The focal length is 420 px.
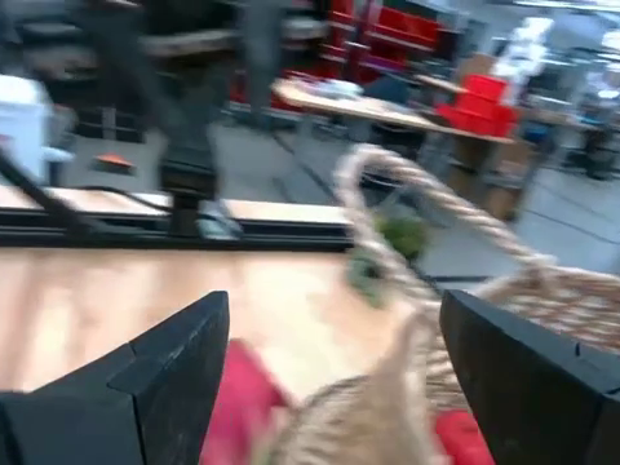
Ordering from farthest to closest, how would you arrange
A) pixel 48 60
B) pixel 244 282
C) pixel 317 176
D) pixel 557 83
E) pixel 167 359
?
pixel 557 83 → pixel 317 176 → pixel 244 282 → pixel 48 60 → pixel 167 359

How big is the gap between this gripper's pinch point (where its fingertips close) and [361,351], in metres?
0.430

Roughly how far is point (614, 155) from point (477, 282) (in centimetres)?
378.6

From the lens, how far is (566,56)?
4.874 meters

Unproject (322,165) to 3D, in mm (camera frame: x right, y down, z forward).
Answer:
(105, -600, 3796)

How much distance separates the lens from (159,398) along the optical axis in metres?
0.064

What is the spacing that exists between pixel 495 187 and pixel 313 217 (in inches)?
121.30

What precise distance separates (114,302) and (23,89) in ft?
6.179

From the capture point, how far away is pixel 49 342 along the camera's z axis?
0.404 meters

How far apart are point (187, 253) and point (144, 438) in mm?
567

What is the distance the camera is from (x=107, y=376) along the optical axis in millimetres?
61

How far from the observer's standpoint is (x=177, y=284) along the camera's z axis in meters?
0.536

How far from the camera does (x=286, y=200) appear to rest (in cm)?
293.5

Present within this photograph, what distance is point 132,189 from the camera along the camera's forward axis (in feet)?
8.072

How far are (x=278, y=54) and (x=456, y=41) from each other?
15.545 ft

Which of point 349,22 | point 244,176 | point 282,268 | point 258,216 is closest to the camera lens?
point 282,268

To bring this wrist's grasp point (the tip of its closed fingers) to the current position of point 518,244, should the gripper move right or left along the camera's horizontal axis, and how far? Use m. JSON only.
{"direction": "right", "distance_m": 0.136}

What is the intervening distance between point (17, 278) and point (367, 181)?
3119 mm

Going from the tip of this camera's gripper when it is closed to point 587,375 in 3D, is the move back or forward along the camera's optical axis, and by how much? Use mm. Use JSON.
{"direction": "back", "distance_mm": 46}

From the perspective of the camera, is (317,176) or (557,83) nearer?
(317,176)

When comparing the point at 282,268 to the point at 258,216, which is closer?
the point at 282,268

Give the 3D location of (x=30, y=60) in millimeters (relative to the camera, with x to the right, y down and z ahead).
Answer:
(-151, -93, 218)

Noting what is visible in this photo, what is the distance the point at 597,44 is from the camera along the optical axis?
4727 mm

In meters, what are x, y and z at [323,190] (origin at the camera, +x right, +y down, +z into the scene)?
(0.101, -0.327, 3.278)

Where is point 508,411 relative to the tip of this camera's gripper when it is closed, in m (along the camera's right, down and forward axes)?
(0.031, 0.014, -0.030)

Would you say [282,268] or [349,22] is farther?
[349,22]

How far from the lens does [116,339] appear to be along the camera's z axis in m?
0.431
